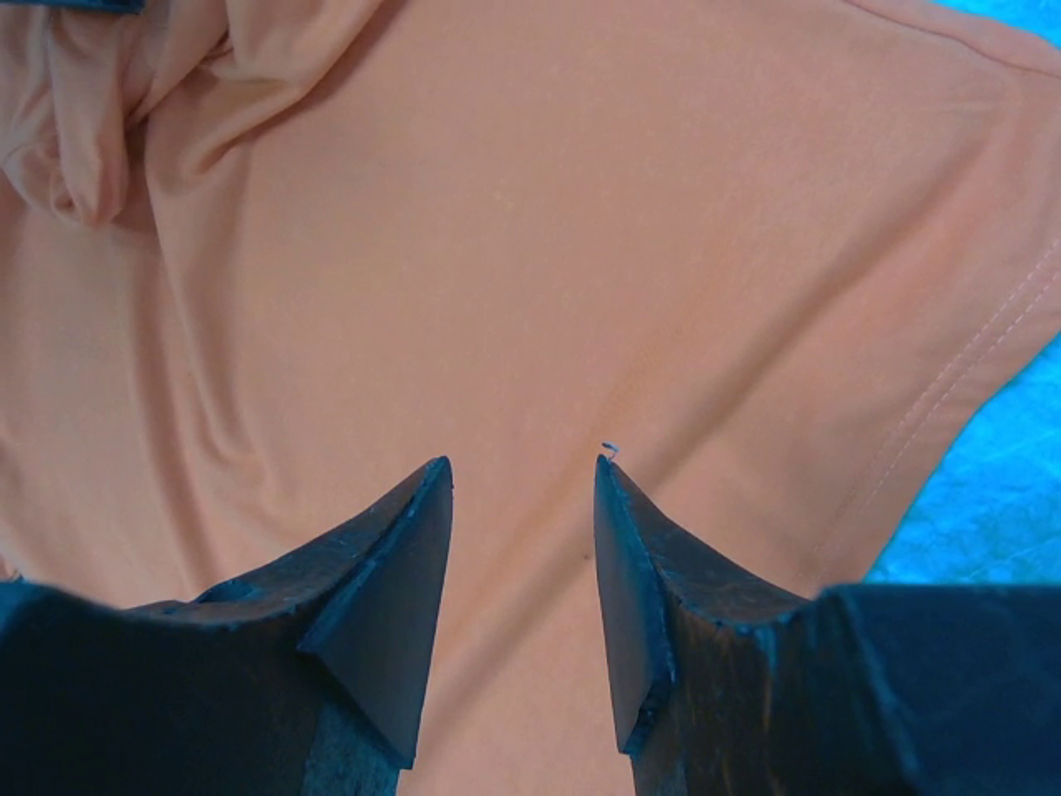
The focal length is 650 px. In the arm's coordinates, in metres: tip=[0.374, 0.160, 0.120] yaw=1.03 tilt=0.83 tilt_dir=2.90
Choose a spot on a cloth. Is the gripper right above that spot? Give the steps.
Cloth: pixel (325, 244)
Where the gripper would land: (617, 420)
Offset right in the picture ≈ -0.127 m
Offset up in the picture ≈ 0.071 m
Picture right, in the arm's axes = (cos(yaw), sin(yaw)) = (cos(1.03), sin(1.03)) = (0.515, 0.857)
Picture up, in the arm's axes = (-sin(yaw), cos(yaw)) = (-0.857, 0.515)
Move = offset right · picture right + offset up · picture up = -0.127 · (0.515, 0.857) + 0.071 · (-0.857, 0.515) = (-0.126, -0.072) m
New position = tip + move = (0.374, 0.160) + (-0.126, -0.072) = (0.248, 0.088) m
Length of the move = √((-0.126)² + (-0.072)²) = 0.145 m
Lined up (within 0.02 m)? 0.145 ≥ 0.02, so no
